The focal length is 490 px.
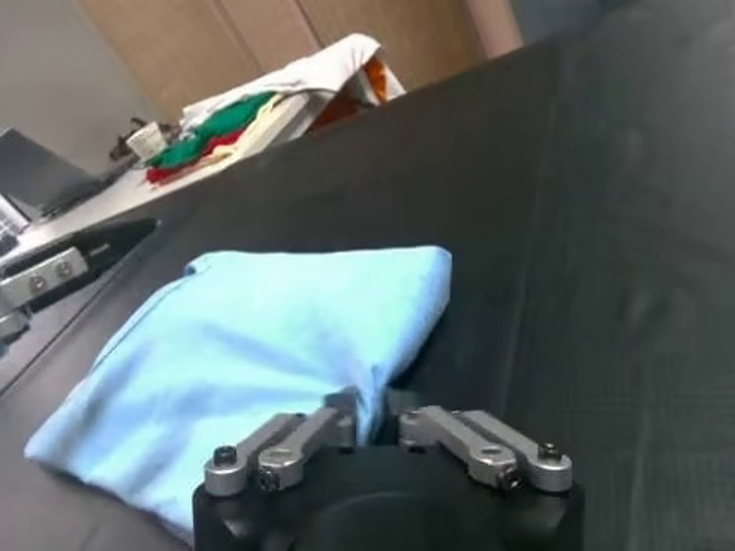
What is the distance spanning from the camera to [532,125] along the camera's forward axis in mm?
379

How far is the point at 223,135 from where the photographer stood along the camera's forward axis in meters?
0.857

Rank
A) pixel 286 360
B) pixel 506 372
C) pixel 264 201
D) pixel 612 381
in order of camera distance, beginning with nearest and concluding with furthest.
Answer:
1. pixel 612 381
2. pixel 506 372
3. pixel 286 360
4. pixel 264 201

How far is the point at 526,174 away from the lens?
13.13 inches

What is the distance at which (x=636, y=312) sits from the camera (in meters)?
0.212

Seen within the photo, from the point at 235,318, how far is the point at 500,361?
145 millimetres

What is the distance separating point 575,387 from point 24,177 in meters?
1.567

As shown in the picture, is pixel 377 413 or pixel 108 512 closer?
pixel 377 413

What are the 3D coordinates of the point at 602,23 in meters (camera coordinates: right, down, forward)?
(0.209, -0.225, 0.449)

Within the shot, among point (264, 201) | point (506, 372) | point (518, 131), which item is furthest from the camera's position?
point (264, 201)

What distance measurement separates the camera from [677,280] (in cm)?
21.5

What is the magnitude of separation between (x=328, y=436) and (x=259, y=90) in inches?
37.03

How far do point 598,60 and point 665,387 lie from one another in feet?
1.026

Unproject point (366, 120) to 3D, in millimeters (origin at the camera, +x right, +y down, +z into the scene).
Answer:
(-3, -184, 591)

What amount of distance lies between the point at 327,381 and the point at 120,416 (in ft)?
0.436

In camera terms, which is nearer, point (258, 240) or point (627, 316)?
point (627, 316)

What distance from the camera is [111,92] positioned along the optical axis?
11.558ft

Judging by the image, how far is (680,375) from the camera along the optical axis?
0.603 feet

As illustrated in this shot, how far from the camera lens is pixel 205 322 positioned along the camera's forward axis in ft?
0.920

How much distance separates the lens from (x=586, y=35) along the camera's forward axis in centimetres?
44.9

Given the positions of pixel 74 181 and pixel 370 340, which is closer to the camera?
pixel 370 340

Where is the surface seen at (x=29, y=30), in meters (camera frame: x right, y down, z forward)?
(-2.132, -1.540, 3.013)

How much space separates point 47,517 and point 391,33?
5.931 feet
